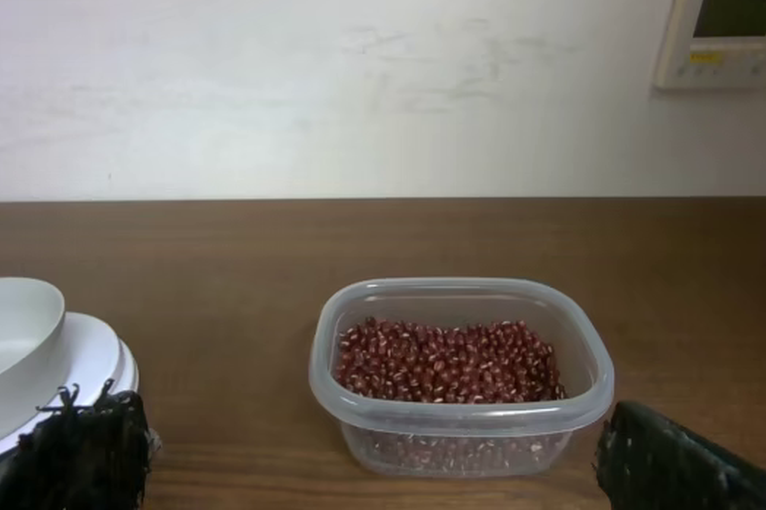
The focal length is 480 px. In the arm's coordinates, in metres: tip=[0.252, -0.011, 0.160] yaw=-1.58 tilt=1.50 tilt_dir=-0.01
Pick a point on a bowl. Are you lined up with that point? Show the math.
Bowl: at (8, 342)
Spot straight below the gripper: below the image
Offset right in the image ≈ -0.251 m
Offset up in the image ≈ 0.175 m
Image right, in the arm's axes = (cos(yaw), sin(yaw)) = (cos(-1.58), sin(-1.58)) = (-0.009, -1.000)
Image up, in the arm's axes = (-sin(yaw), cos(yaw)) = (1.000, -0.009)
Move = offset right × image right + offset up × image up = -0.251 × (-0.009, -1.000) + 0.175 × (1.000, -0.009) = (0.177, 0.249) m
Goal = tip + move = (0.252, -0.011) + (0.177, 0.249) = (0.429, 0.238) m
Length of the move = √(0.177² + 0.249²) = 0.305 m
Lined up (within 0.02 m)? 0.305 ≥ 0.02, so no
